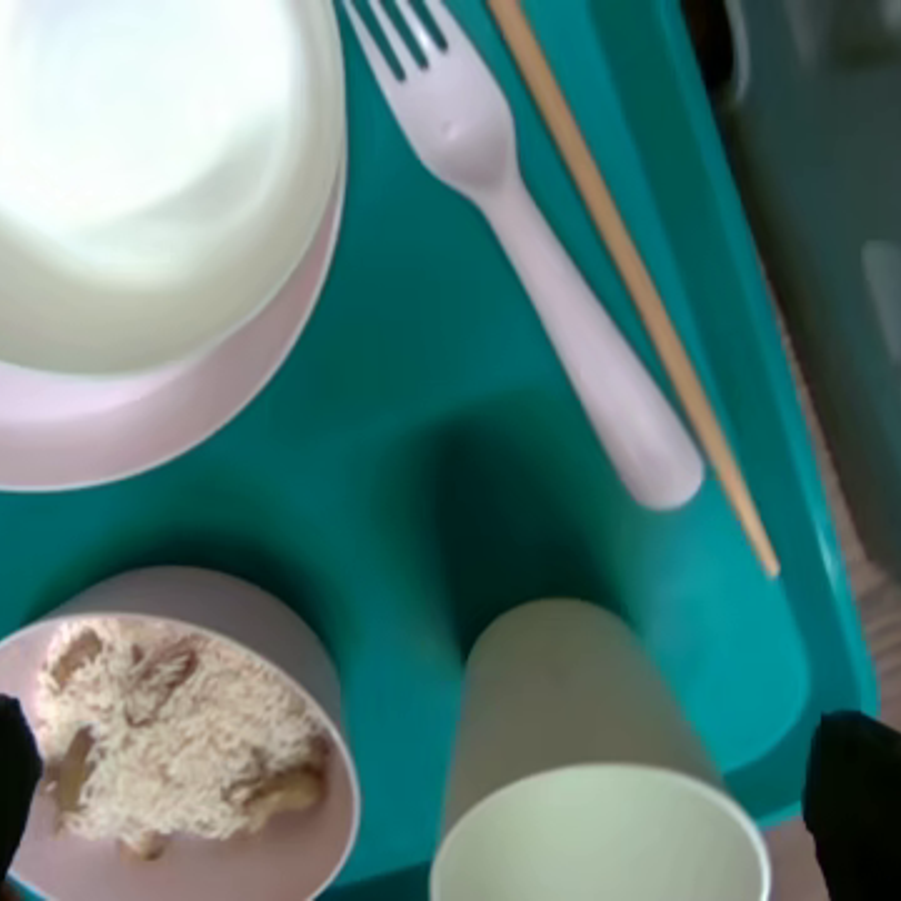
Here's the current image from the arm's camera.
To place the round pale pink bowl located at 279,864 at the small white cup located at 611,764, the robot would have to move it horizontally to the right in the image.
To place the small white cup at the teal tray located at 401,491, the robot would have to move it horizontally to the left in the image.
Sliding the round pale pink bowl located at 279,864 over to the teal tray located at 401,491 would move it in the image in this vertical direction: up.
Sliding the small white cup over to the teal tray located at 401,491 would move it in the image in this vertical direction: up.
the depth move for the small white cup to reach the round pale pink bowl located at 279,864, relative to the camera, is farther
